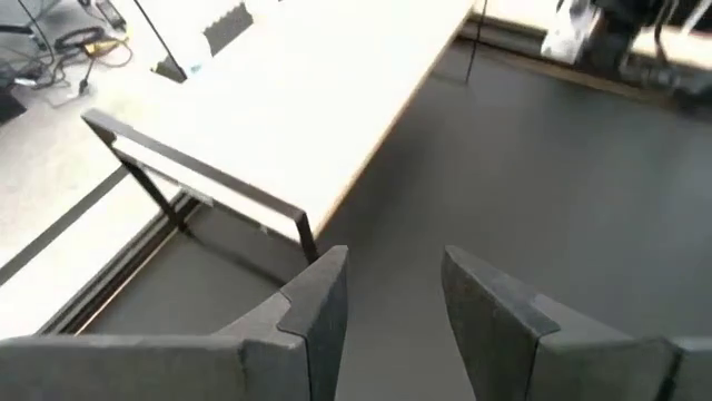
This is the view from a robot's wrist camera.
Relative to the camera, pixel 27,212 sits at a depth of 152.8 cm.
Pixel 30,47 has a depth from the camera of 216.7 cm.
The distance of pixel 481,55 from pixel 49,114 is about 225.0 cm.
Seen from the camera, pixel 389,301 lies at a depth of 36.8 cm.
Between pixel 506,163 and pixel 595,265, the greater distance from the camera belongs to pixel 506,163.
